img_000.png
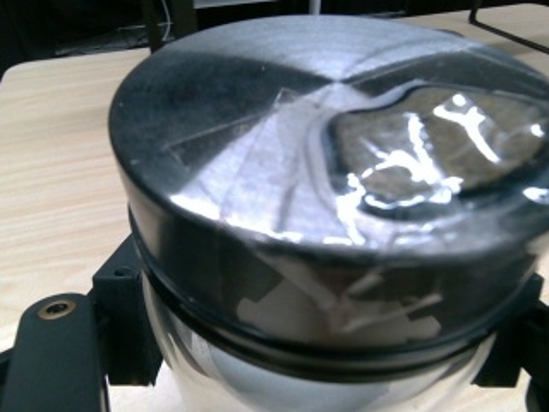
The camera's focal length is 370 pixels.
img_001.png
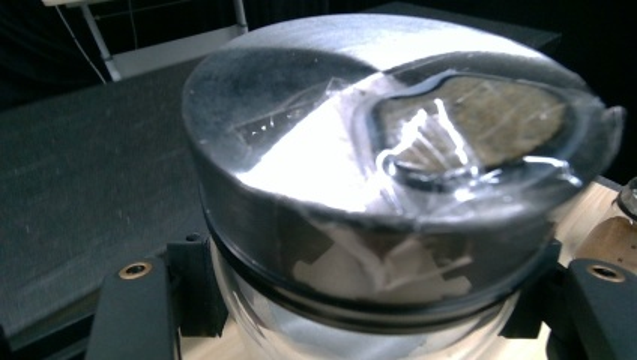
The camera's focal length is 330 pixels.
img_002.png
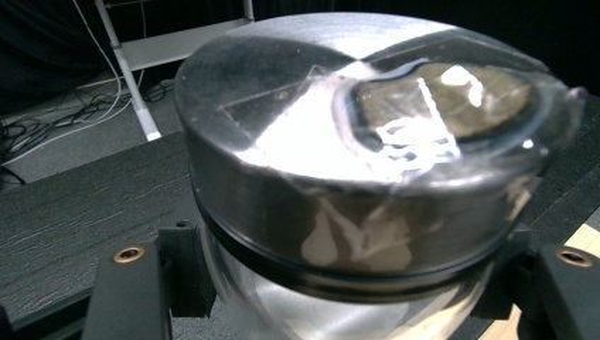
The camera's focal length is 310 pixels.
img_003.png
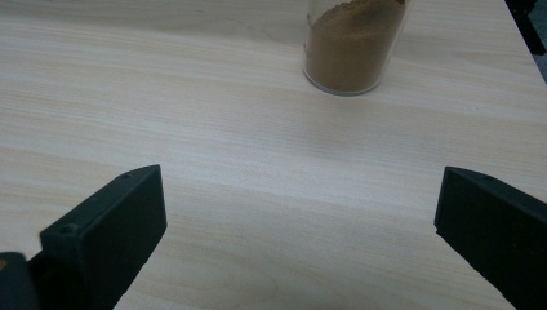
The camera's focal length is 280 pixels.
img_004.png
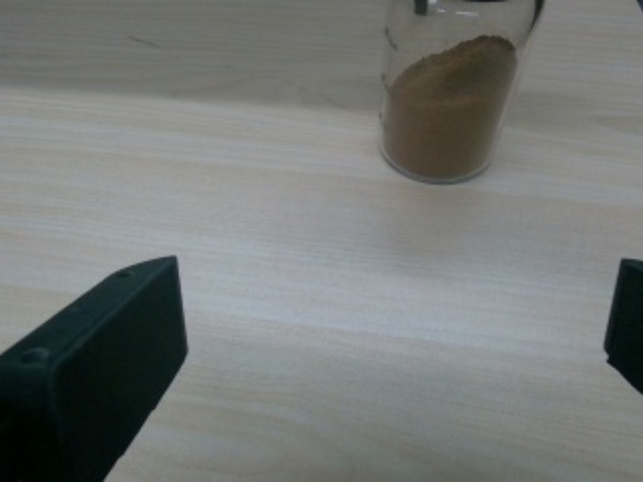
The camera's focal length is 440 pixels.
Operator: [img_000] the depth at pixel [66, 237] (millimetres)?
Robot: 245 mm.
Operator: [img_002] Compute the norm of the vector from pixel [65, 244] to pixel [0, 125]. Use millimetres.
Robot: 2061 mm.
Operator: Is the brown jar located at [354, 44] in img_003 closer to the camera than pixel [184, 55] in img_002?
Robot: Yes.
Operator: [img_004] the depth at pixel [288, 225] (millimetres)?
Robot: 196 mm.
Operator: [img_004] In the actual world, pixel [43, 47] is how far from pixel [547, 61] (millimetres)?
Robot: 334 mm.
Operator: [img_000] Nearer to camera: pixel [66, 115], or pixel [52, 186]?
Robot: Pixel [52, 186].
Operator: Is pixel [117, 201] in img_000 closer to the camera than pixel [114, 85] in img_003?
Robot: No.
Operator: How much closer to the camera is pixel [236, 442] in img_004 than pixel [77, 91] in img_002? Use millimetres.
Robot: 1613 mm.
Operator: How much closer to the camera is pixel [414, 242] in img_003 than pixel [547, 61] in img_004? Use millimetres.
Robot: 130 mm.
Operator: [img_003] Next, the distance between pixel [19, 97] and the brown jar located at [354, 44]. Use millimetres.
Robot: 229 mm.
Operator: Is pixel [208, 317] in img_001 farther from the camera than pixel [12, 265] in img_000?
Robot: No.
